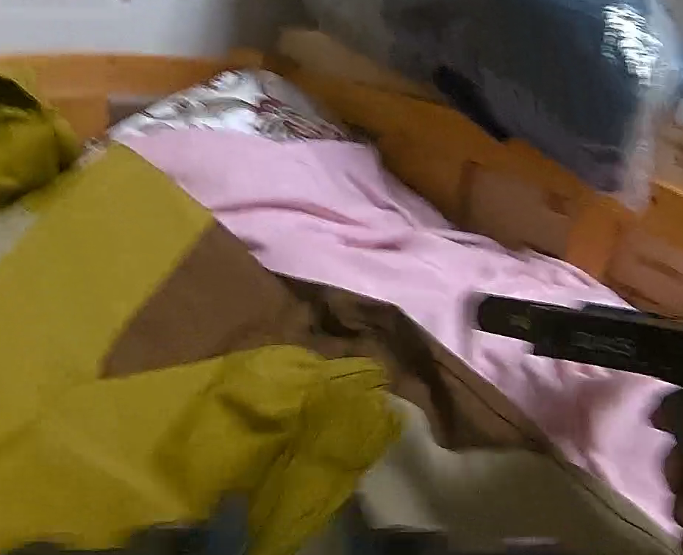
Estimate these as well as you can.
[request] distance camera the surface at (591, 280)
Tell me briefly.
[reply] The camera is 52.2 cm from the surface at (591, 280).
[request] Give me the range from the camera to the surface at (552, 117). Tell me briefly.
[reply] About 46.4 cm from the camera.
[request] Depth comparison between the surface at (640, 456) and the surface at (195, 264): which is farther? Tell me briefly.
[reply] Looks like the surface at (195, 264).
